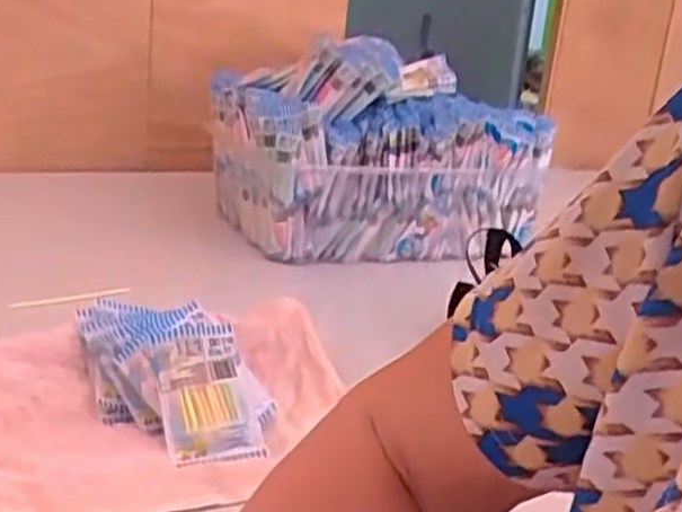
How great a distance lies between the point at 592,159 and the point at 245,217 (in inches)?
45.11

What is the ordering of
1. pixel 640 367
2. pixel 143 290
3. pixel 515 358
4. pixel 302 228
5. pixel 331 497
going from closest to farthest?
pixel 640 367 → pixel 515 358 → pixel 331 497 → pixel 302 228 → pixel 143 290

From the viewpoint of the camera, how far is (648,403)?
10.01 inches

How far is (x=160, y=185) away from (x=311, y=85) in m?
0.725

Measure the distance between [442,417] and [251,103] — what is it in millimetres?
778

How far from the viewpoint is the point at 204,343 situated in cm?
61.5

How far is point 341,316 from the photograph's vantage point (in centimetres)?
107.1

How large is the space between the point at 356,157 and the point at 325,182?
1.90 inches

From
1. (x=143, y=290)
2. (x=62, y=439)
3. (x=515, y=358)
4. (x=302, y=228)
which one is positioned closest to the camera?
(x=515, y=358)

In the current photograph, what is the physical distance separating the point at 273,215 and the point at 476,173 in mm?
262

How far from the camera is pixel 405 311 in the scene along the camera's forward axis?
111.3 cm

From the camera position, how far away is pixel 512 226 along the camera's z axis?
1148 millimetres

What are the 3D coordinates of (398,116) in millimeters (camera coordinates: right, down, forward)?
(71, -172, 1051)

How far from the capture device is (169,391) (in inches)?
23.41

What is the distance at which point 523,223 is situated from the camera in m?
1.159

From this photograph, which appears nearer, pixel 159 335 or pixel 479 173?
pixel 159 335

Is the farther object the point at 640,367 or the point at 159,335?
the point at 159,335

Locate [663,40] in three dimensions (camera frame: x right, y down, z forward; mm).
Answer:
(766, -513, 1997)

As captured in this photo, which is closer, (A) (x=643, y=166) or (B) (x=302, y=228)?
(A) (x=643, y=166)

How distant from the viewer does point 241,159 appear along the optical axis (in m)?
1.080

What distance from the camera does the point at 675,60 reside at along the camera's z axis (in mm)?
2043

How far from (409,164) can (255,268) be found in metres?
0.270

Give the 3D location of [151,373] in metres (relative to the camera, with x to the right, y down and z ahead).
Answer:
(-0.133, 0.083, 0.600)
